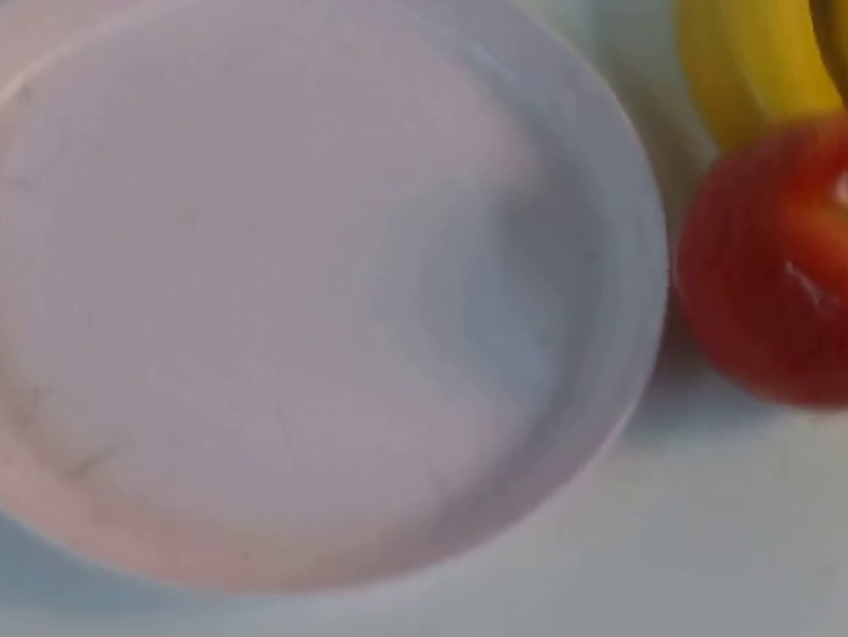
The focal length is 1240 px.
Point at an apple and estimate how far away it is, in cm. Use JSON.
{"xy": [842, 250], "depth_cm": 27.4}
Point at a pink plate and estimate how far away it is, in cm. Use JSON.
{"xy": [314, 285], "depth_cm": 31.0}
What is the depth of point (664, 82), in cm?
37.2
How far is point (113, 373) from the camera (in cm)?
28.8
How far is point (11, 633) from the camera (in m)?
0.263
